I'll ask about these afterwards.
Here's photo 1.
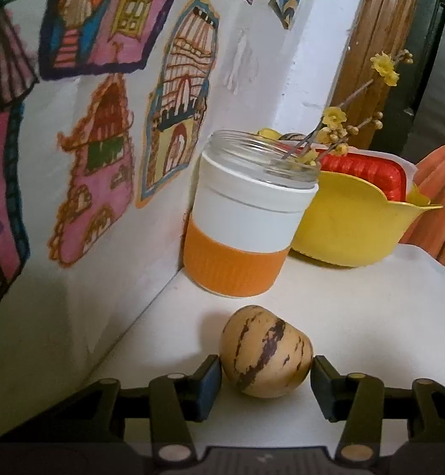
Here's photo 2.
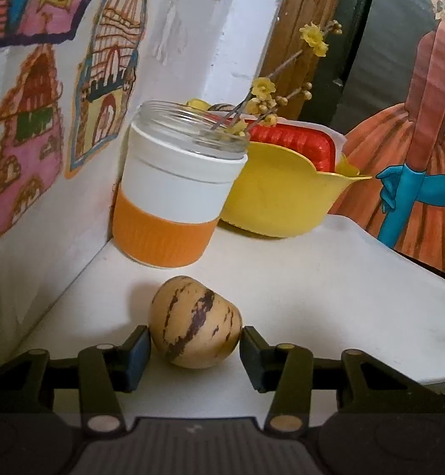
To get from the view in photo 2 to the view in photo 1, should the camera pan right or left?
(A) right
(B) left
(B)
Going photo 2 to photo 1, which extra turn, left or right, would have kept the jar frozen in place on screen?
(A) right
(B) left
(A)
